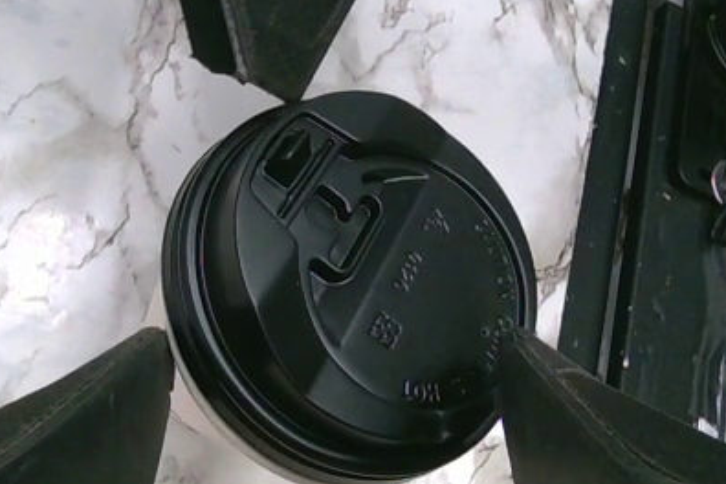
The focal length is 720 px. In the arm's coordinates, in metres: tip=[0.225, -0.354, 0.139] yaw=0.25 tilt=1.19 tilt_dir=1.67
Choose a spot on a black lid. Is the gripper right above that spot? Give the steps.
Black lid: at (347, 264)
Spot straight below the gripper: (331, 346)
Gap right in the image ≈ 0.000 m
Gap up in the image ≈ 0.015 m
Image right, in the arm's axes = (cos(yaw), sin(yaw)) = (cos(0.25), sin(0.25)) = (0.969, 0.247)
Image up, in the arm's axes = (-sin(yaw), cos(yaw)) = (-0.247, 0.969)
Move = gap right × image right + gap up × image up = 0.000 × (0.969, 0.247) + 0.015 × (-0.247, 0.969) = (-0.004, 0.015) m
New position = tip + move = (0.225, -0.354) + (-0.004, 0.015) = (0.221, -0.339) m
Length of the move = √((-0.004)² + 0.015²) = 0.016 m
Lined up (within 0.02 m)? 0.016 < 0.02, so yes
